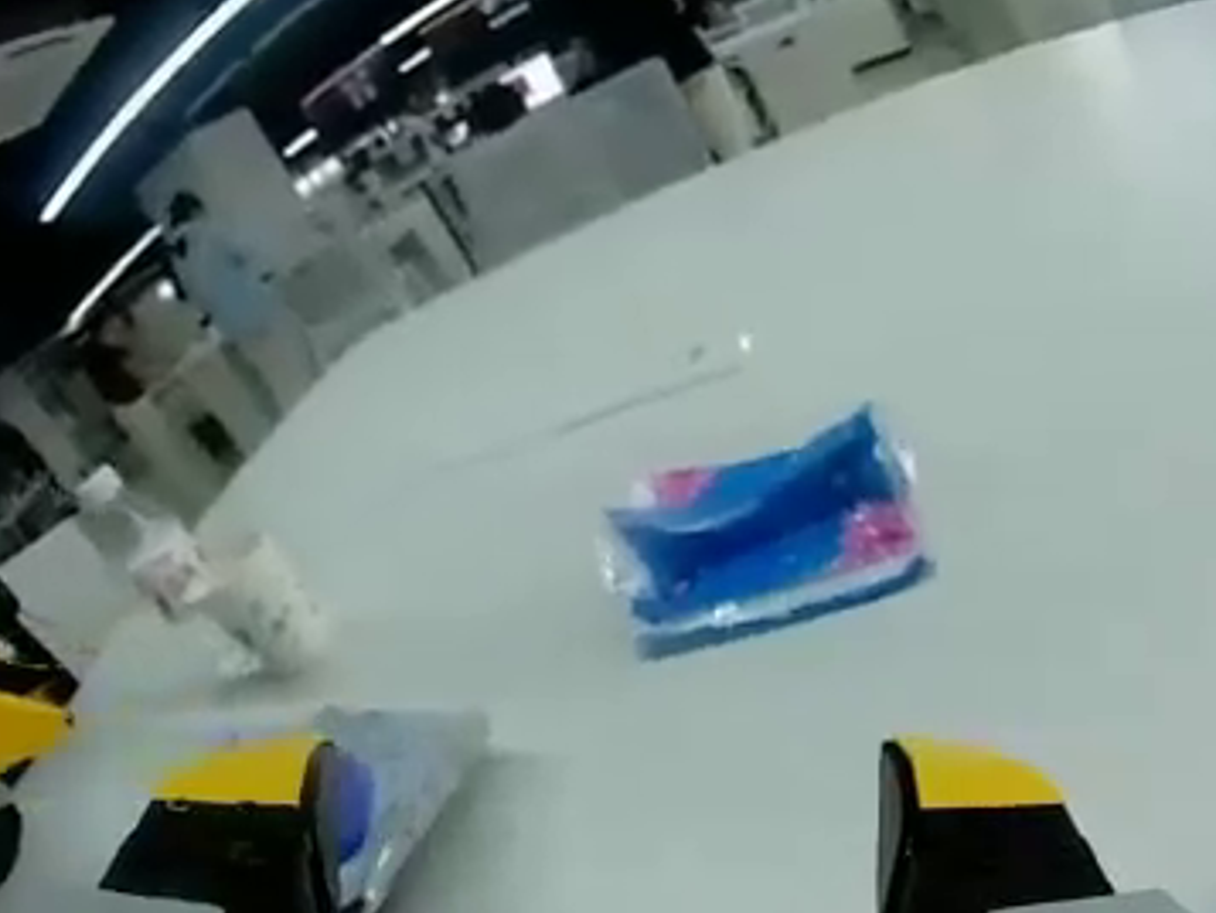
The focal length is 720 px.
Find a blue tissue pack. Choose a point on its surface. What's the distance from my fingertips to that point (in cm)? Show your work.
Where the fingertips would meet: at (651, 721), depth ≈ 12.8 cm
Blue tissue pack: at (730, 550), depth ≈ 30.8 cm
Forward = object depth - fingertip depth = 30.8 - 12.8 = 18.0 cm
Right of the fingertips ≈ 4.9 cm
Down from the fingertips ≈ -0.2 cm
Distance = sqrt(forward^2 + right^2 + down^2) = sqrt(18.0^2 + 4.9^2 + (-0.2)^2) = 18.7 cm
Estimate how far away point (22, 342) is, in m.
3.961
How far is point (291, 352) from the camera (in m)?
3.641
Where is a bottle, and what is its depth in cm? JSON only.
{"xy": [137, 539], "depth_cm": 40.6}
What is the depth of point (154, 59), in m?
3.358
